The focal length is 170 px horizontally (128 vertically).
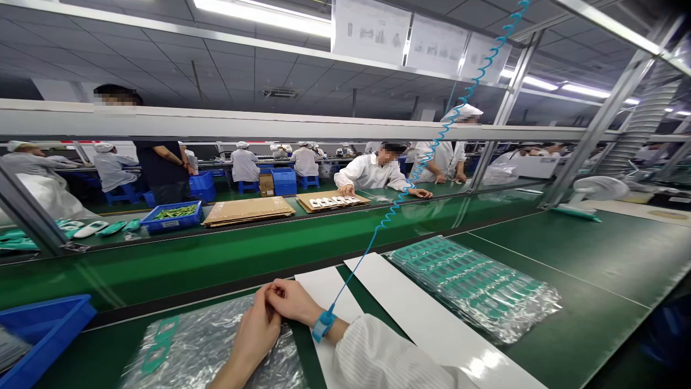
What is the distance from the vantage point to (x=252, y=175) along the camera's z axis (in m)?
3.29

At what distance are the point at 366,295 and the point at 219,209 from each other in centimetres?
81.0

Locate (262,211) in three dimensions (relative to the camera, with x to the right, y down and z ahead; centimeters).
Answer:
(-41.4, 10.9, 79.9)

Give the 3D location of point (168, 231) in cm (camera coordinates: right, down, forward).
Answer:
(-72.9, 20.2, 60.6)

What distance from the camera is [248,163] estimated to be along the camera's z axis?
3.14 m

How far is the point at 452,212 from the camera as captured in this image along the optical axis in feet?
7.17

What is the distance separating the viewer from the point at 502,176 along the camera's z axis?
6.107 ft

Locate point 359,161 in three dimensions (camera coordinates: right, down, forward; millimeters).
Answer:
(101, -343, 1346)

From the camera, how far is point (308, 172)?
3.62 meters

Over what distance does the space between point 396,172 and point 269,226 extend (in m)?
1.20

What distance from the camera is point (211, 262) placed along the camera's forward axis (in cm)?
44.0

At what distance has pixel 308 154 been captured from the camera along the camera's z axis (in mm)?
3345

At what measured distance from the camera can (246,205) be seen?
0.85 meters

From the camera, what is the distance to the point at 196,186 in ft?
8.46
